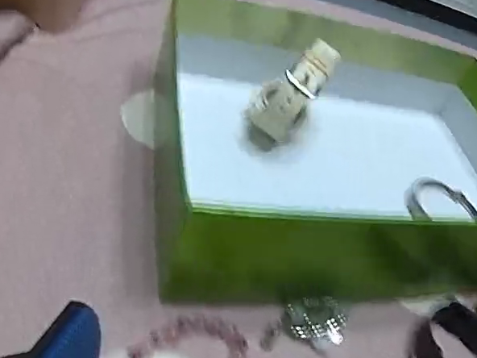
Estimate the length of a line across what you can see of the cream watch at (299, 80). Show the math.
Physical size ≈ 8.0 cm
Edge pixels: (258, 136), (328, 43)
Size in pixels = √((328 − 258)² + (136 − 43)²) = 116 px
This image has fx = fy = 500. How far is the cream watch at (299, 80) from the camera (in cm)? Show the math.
Distance = focal length × physical size / size in pixels = 500 × 8.0 / 116 = 34.5 cm
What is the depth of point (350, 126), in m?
0.403
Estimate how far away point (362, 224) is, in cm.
21.7
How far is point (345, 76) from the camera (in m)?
0.412
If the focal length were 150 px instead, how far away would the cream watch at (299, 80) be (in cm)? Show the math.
Distance = focal length × physical size / size in pixels = 150 × 8.0 / 116 = 10.3 cm
